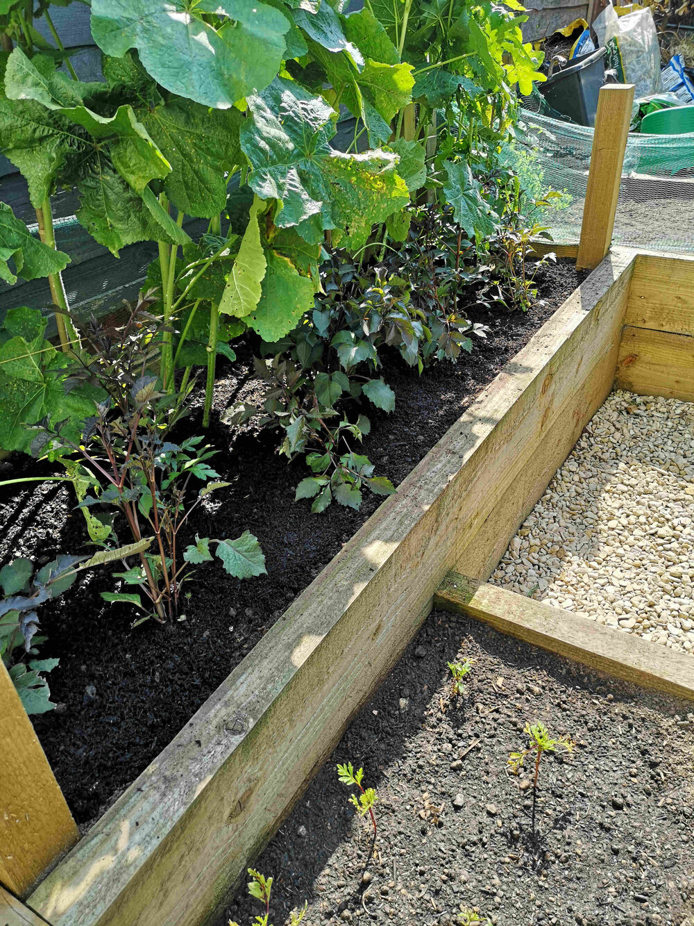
[request] Give an estimate of the overall length of the green leafy plant at 146,466. Measure in m. Return JSON.
[reply] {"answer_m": 0.38}
[request] Could you tell me how long the wooden corner post at 605,172 is in the real world (m)? Return JSON.
[reply] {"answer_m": 0.40}
[request] Could you tell me how far apart the black plastic bucket at 577,87 and the green leafy plant at 146,466 really are (m)? Return JSON.
[reply] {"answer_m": 2.61}
